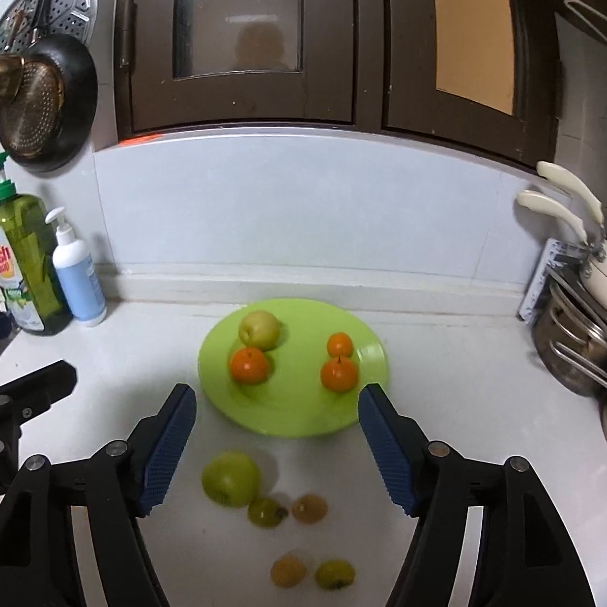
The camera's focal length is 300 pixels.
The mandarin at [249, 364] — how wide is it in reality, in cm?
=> Approximately 4.5 cm
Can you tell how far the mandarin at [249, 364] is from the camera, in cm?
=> Approximately 31.7 cm
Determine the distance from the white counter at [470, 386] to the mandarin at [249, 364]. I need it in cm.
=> Approximately 28.2 cm
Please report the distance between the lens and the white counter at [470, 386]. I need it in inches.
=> Approximately 12.8 in
